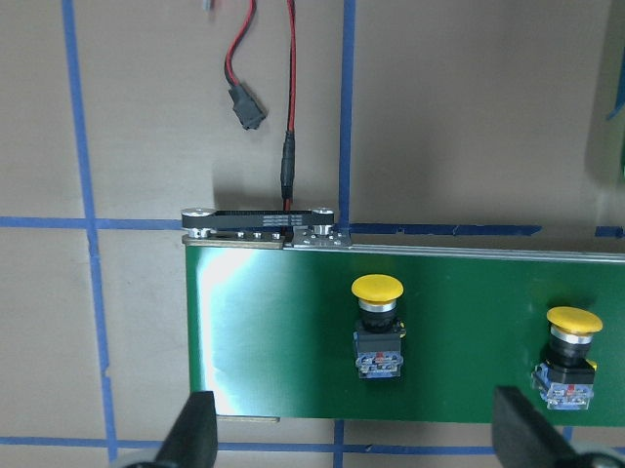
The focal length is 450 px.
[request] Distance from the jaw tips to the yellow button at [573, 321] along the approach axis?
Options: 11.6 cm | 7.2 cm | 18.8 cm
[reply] 18.8 cm
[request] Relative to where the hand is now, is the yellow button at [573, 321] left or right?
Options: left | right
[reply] right
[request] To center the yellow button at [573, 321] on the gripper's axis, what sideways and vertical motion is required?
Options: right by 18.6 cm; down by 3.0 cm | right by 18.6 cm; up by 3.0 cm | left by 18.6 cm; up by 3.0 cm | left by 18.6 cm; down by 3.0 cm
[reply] right by 18.6 cm; down by 3.0 cm
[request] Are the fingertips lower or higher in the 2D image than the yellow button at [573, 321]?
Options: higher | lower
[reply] lower
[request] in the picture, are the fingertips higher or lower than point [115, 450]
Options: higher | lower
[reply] higher
